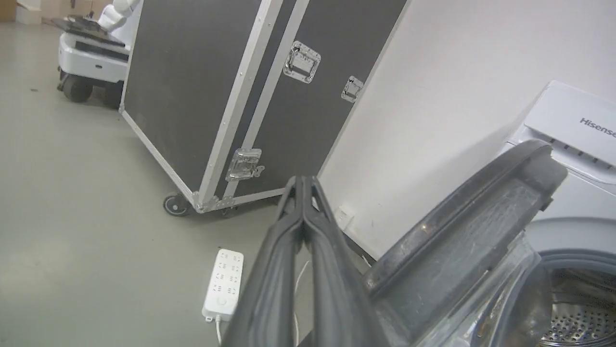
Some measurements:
Prompt: Tell me the distance between the camera and the white power strip near (x=223, y=284). Report lengths in centimeters. Answer in JSON.
Response: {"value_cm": 74.8}

Prompt: From this vantage point, how far off is the dark wheeled flight case near (x=230, y=96)? Report lengths in centimeters. Answer in JSON.
Response: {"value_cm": 66.1}

Prompt: How far is point (x=299, y=44) from where the picture was taken? Report lengths in centimeters. Answer in JSON.
Response: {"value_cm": 70.9}

